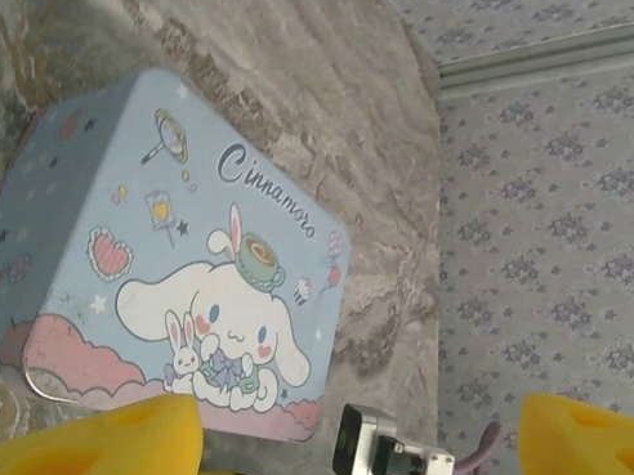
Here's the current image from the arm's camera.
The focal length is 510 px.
Prompt: distance from fingertips to the tin at (126, 245)? Use centimeters.
Response: 12.6

